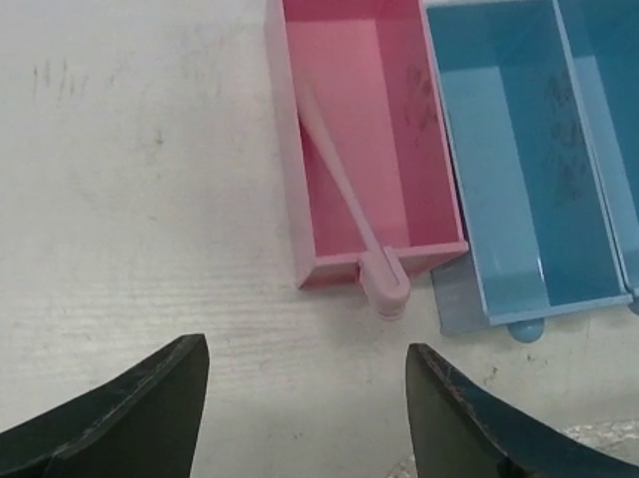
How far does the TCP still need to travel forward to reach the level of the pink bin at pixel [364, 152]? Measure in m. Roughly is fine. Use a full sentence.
Looking down the gripper's axis, the fingertips are behind the pink bin at pixel [364, 152] by 0.20 metres.
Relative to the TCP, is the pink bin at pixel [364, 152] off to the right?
yes
